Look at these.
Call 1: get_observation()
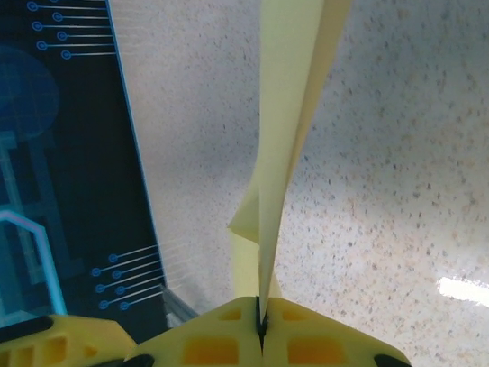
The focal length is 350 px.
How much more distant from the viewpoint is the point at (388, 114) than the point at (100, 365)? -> Around 6.7 centimeters
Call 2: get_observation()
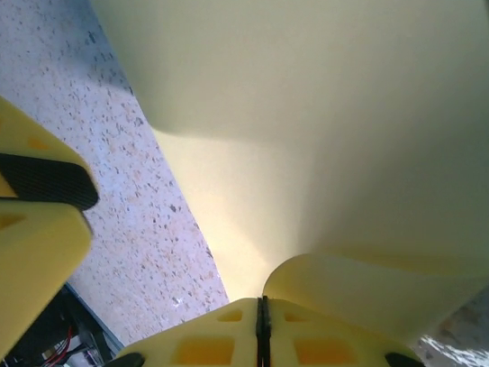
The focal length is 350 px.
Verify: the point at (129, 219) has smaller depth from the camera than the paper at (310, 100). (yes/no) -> No
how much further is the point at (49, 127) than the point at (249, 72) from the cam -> Around 14.7 centimeters
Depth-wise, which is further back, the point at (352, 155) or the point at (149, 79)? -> The point at (149, 79)
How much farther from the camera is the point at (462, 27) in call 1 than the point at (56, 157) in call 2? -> 7.1 centimeters
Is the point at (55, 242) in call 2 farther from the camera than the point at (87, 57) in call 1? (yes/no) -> No
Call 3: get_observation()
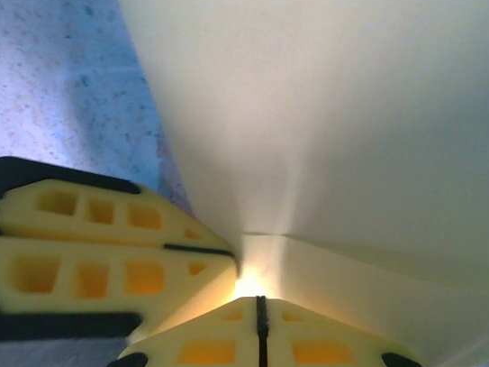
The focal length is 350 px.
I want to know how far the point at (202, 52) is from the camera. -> Around 8.7 centimeters
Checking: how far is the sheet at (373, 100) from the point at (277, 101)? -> Around 2.1 centimeters
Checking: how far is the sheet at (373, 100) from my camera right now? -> Around 6.3 centimeters
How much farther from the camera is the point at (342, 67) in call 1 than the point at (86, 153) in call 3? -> 7.7 centimeters
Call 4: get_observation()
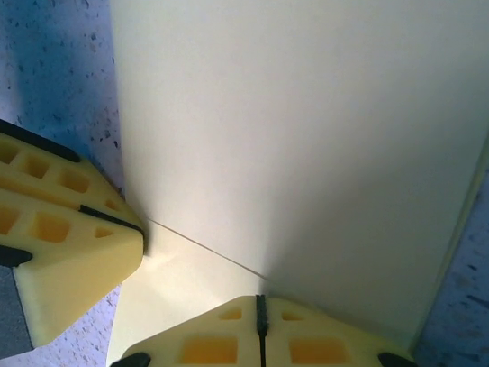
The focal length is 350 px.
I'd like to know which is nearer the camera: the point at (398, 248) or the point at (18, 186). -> The point at (398, 248)
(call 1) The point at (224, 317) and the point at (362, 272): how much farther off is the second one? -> Around 17.3 centimeters
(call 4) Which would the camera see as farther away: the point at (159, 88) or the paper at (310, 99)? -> The point at (159, 88)
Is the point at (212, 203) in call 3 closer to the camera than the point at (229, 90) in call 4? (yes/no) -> No
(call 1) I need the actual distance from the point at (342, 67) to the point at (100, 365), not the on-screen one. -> Around 21.2 centimeters
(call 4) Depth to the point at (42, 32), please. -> Around 13.8 centimeters
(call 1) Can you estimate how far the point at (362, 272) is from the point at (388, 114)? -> Around 11.4 centimeters
